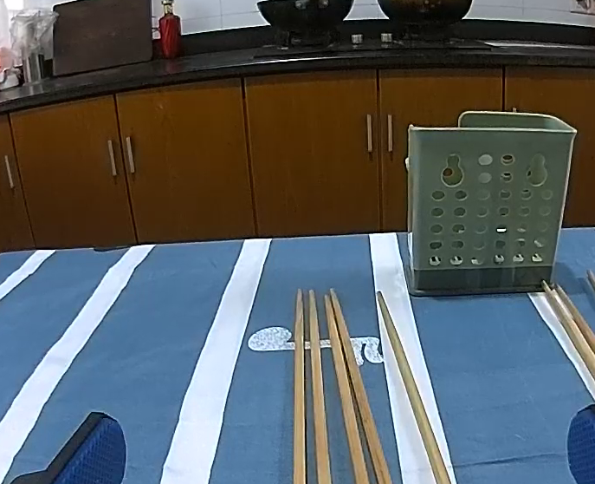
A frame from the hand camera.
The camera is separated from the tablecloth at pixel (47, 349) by 39.9 centimetres.
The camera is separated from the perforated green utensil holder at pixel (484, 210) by 40.8 centimetres.
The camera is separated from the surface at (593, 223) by 161.5 centimetres.
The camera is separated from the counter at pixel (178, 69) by 151.0 centimetres.
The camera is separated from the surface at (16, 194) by 156.9 centimetres.
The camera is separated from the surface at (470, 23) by 190.4 centimetres.
